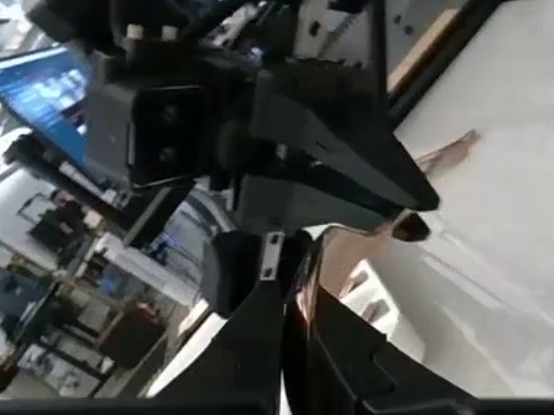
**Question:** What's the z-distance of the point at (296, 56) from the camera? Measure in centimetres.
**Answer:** 20.8 cm

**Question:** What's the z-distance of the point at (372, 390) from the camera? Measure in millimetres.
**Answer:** 61 mm

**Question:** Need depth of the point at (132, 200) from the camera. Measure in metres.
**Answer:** 1.325 m

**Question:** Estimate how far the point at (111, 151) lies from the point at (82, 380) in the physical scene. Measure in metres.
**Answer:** 4.383 m

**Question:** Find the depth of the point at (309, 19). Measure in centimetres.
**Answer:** 20.3 cm

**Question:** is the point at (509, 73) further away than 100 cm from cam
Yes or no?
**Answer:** no

